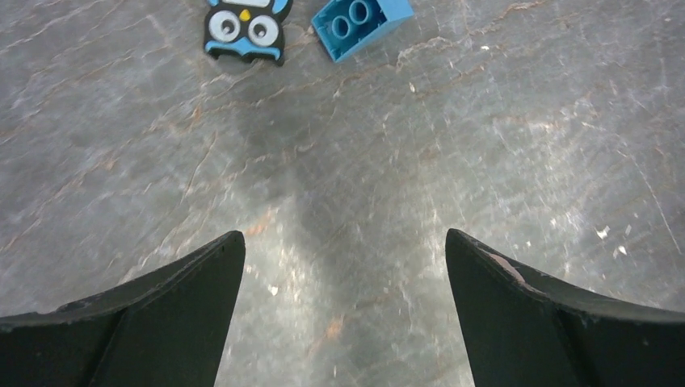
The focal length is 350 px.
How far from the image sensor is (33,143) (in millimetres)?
225

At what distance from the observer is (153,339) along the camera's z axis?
0.079m

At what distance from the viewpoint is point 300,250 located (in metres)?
0.257

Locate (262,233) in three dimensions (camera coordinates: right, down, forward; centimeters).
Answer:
(-6.1, 2.8, 25.2)

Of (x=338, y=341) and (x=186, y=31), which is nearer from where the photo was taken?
(x=186, y=31)

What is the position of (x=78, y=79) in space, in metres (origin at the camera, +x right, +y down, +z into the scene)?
(-0.172, -0.074, 0.221)

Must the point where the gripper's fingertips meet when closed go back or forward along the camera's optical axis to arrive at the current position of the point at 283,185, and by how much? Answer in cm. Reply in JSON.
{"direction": "forward", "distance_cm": 9.8}

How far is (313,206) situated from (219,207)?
0.217 ft

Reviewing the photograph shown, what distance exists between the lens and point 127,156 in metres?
0.233

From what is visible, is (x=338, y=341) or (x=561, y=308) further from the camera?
(x=338, y=341)

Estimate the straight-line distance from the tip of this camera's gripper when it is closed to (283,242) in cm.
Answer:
11.6

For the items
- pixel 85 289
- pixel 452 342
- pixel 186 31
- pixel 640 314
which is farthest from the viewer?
pixel 452 342

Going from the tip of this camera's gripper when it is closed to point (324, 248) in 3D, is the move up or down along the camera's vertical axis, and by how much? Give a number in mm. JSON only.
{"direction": "down", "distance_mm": 22}

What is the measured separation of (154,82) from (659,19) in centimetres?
36.2

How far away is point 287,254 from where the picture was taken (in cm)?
25.6

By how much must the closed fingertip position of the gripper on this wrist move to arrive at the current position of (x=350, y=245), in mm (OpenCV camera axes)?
(4, 19, 111)

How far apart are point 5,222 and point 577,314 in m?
0.319

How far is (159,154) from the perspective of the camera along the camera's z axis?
0.770 feet

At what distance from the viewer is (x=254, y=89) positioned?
0.234 meters

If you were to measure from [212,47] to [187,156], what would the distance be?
0.074m

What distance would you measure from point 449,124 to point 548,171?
88 millimetres

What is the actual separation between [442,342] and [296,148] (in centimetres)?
19.4

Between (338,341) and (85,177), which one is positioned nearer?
(85,177)

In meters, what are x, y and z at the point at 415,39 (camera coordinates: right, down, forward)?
(0.047, -0.107, 0.240)

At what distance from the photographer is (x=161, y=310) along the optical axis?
3.28 inches

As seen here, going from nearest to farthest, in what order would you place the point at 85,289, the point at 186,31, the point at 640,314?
the point at 640,314
the point at 186,31
the point at 85,289

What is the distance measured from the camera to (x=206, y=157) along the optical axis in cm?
23.8
